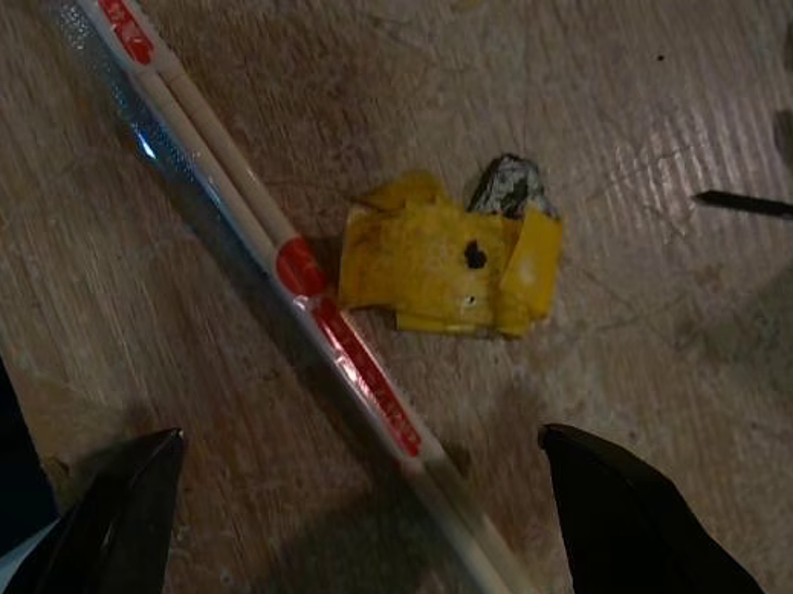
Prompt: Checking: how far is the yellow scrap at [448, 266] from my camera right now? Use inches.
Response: 4.5 inches

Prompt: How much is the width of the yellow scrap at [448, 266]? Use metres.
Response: 0.023 metres

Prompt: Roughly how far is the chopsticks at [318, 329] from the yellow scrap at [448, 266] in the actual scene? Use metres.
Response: 0.026 metres

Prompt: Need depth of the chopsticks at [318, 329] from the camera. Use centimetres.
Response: 11.3 centimetres

